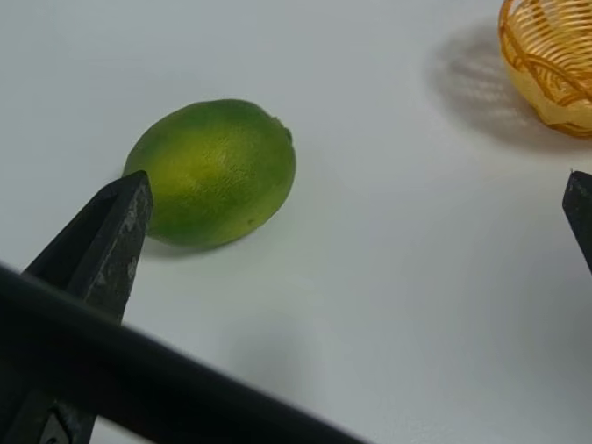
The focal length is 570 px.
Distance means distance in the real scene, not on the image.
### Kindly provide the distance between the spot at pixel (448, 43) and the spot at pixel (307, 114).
about 0.108 meters

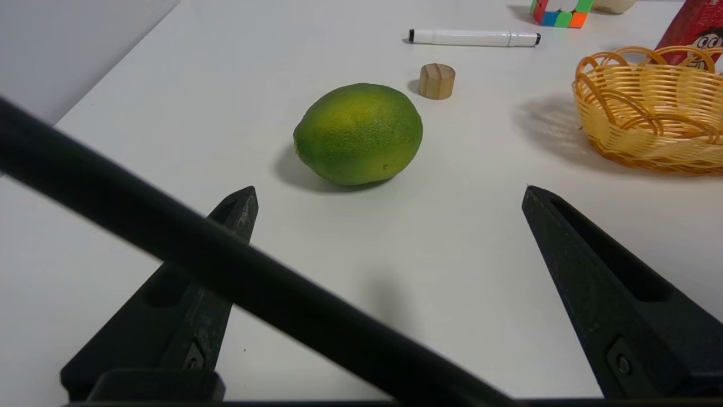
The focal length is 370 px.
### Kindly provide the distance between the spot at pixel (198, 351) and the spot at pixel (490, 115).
about 0.305 meters

